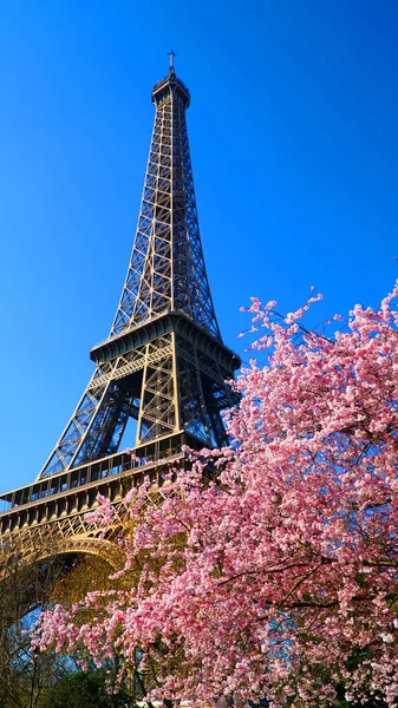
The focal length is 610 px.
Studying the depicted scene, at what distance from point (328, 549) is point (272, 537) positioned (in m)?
0.97

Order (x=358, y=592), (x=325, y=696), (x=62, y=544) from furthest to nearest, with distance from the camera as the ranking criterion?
(x=62, y=544), (x=325, y=696), (x=358, y=592)

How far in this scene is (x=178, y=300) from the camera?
156ft

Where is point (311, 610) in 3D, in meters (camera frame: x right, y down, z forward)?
(1.65, 3.77, 8.91)

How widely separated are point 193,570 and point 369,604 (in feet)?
8.44

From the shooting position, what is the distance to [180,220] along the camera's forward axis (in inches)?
2146

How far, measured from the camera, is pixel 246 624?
28.0 feet

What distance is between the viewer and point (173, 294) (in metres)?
46.0

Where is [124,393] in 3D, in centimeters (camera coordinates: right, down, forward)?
(-535, 285, 4362)

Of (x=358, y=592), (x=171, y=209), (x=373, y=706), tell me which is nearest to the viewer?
(x=358, y=592)

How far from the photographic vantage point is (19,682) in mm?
19594

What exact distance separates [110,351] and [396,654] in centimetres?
3790

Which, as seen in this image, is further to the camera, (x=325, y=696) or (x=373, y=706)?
(x=373, y=706)

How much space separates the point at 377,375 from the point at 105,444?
33637mm

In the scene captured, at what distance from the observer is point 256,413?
1027 cm

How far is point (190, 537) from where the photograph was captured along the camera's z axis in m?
9.51

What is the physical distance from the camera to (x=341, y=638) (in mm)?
9125

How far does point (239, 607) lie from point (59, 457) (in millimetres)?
33011

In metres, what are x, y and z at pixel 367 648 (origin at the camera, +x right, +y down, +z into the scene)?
(2.62, 4.57, 9.41)

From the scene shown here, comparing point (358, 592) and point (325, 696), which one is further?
point (325, 696)

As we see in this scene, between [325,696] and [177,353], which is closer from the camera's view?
[325,696]

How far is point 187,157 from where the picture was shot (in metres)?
61.2

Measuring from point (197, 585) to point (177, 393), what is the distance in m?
26.9
